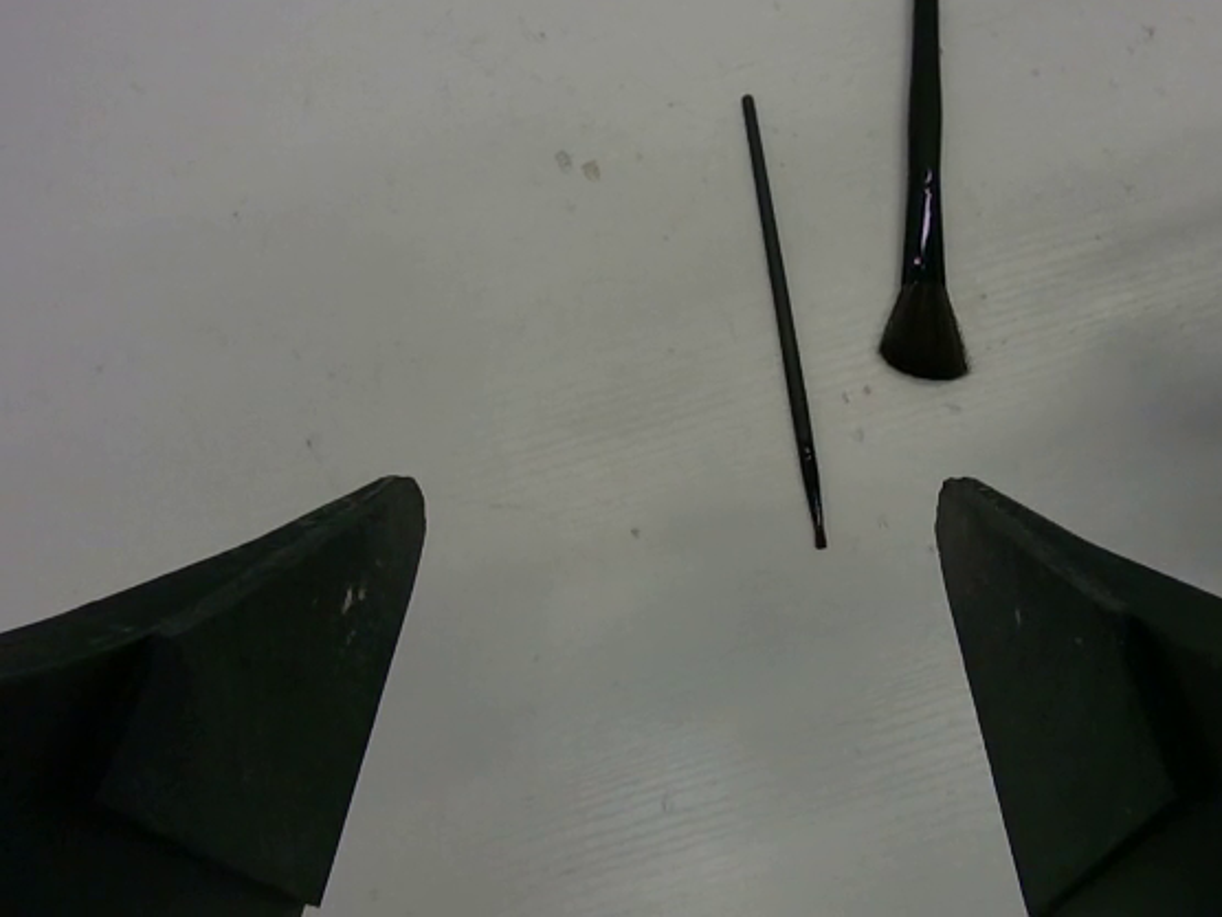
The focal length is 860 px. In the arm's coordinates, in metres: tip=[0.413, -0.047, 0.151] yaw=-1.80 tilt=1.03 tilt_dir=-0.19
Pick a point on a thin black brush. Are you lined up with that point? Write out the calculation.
Thin black brush: at (785, 324)
Where the gripper would land if it went straight down: (725, 508)
Offset right in the image ≈ 0.022 m
Offset up in the image ≈ 0.064 m
Image right, in the arm's axes = (cos(yaw), sin(yaw)) = (cos(-1.80), sin(-1.80)) = (-0.227, -0.974)
Image up, in the arm's axes = (-sin(yaw), cos(yaw)) = (0.974, -0.227)
Move = offset right · image right + offset up · image up = 0.022 · (-0.227, -0.974) + 0.064 · (0.974, -0.227) = (0.057, -0.036) m
Goal = tip + move = (0.413, -0.047) + (0.057, -0.036) = (0.470, -0.083) m
Length of the move = √(0.057² + (-0.036)²) = 0.067 m
Lined up (within 0.02 m)? 0.067 ≥ 0.02, so no
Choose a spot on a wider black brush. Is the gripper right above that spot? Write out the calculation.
Wider black brush: at (926, 170)
Where the gripper would land if it went straight down: (725, 508)
Offset right in the image ≈ 0.071 m
Offset up in the image ≈ 0.116 m
Image right, in the arm's axes = (cos(yaw), sin(yaw)) = (cos(-1.80), sin(-1.80)) = (-0.227, -0.974)
Image up, in the arm's axes = (-sin(yaw), cos(yaw)) = (0.974, -0.227)
Move = offset right · image right + offset up · image up = 0.071 · (-0.227, -0.974) + 0.116 · (0.974, -0.227) = (0.097, -0.095) m
Goal = tip + move = (0.413, -0.047) + (0.097, -0.095) = (0.510, -0.142) m
Length of the move = √(0.097² + (-0.095)²) = 0.136 m
Lined up (within 0.02 m)? 0.136 ≥ 0.02, so no
